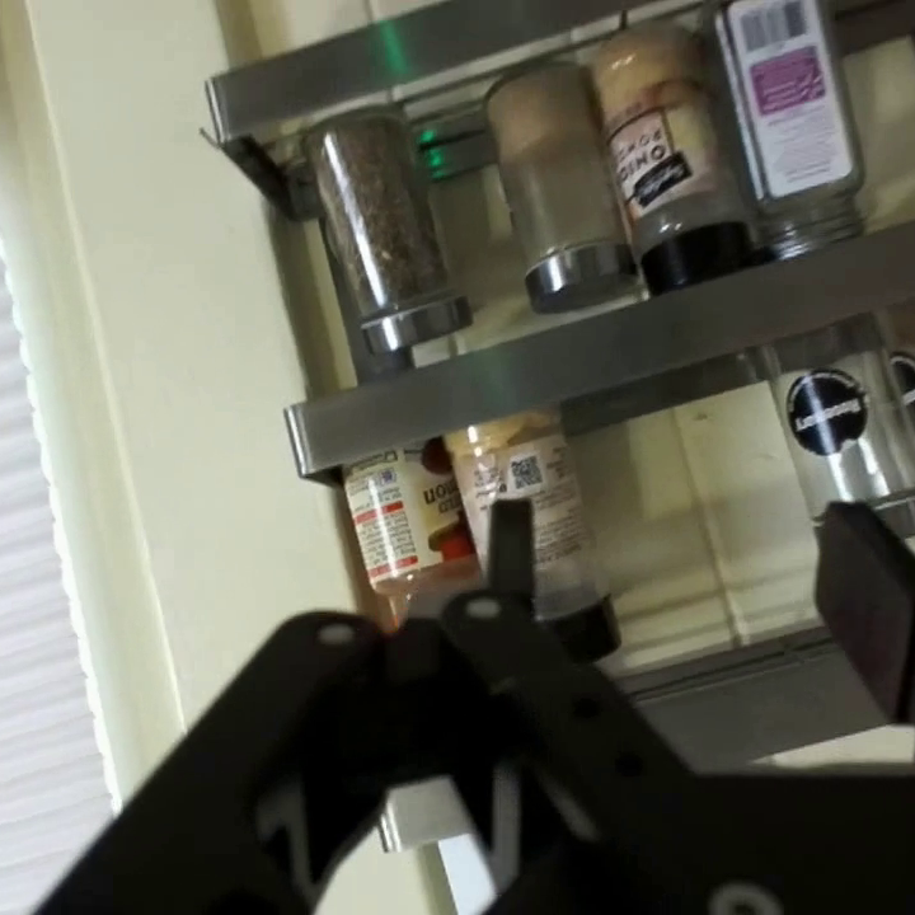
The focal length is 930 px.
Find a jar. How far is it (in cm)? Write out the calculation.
Location: (412, 306)
Edges: (332, 245), (431, 212)
Span in pixels = √((431 - 332)² + (245 - 212)²) = 104 px
Actual span ≈ 4.1 cm
Distance = focal length × actual span / span in pixels = 930 × 4.1 / 104 = 36.7 cm
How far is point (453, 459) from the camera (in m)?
0.343
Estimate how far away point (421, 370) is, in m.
0.315
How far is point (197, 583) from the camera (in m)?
0.384
